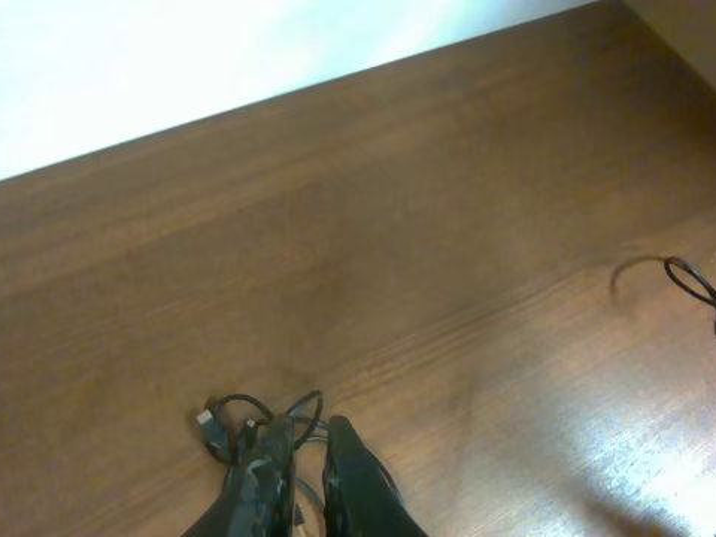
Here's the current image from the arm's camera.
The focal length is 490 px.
Of the surface at (111, 132) and the surface at (552, 175), the one with the larger depth is the surface at (552, 175).
Of the surface at (416, 487) and the surface at (479, 270), the lower depth value goes to the surface at (416, 487).
The surface at (642, 223) sits 71.9 cm from the camera.
The camera sees the surface at (337, 82) at a depth of 71.9 cm.
From where the picture was taken, the surface at (581, 267) is about 66.4 cm away.
